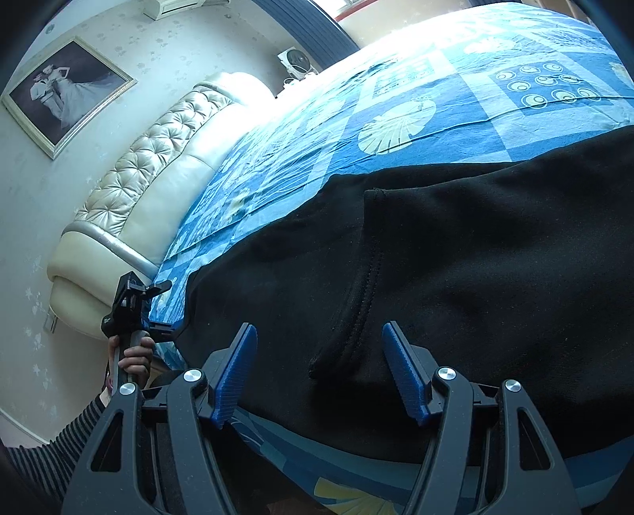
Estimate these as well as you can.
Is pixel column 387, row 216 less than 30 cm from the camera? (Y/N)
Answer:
Y
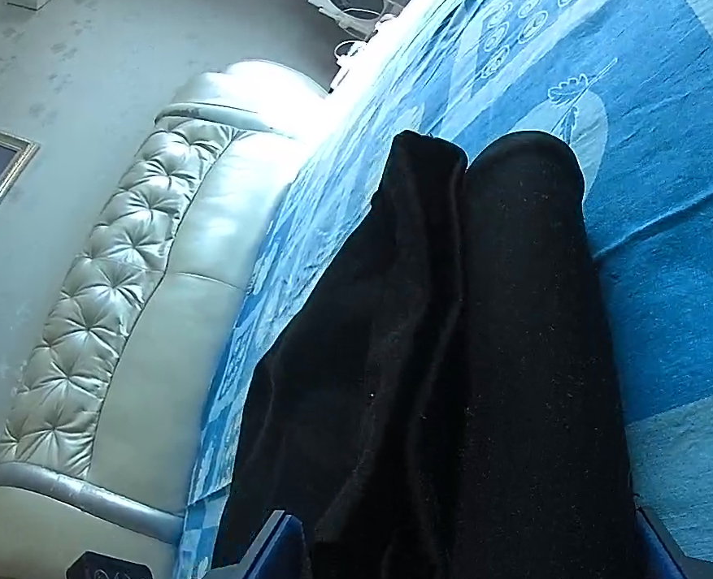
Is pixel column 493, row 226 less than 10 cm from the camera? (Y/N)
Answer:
N
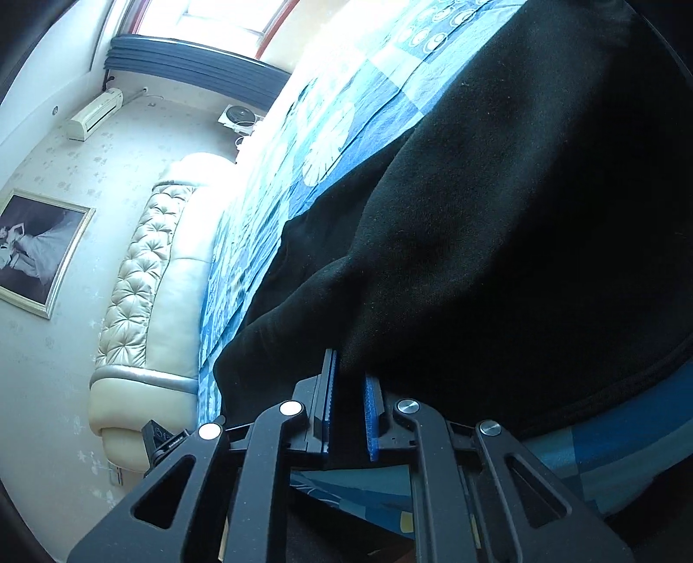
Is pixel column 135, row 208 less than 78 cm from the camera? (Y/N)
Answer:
N
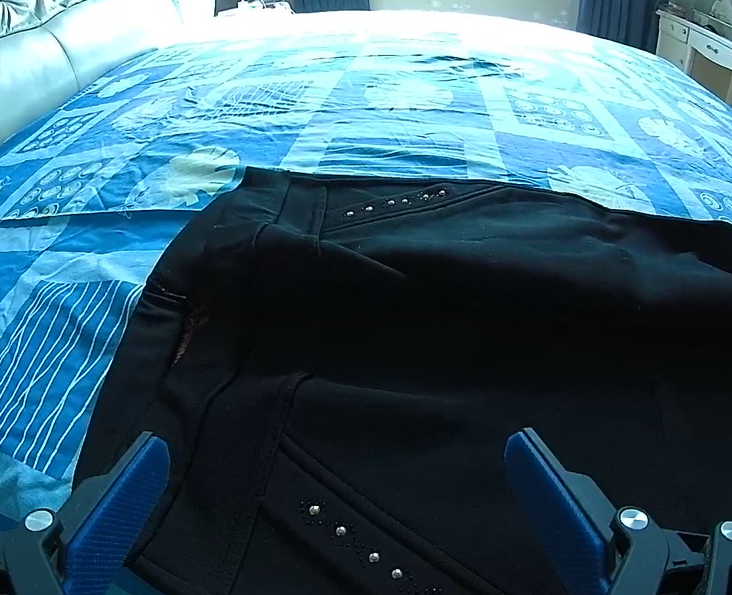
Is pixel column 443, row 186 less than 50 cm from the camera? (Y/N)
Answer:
Y
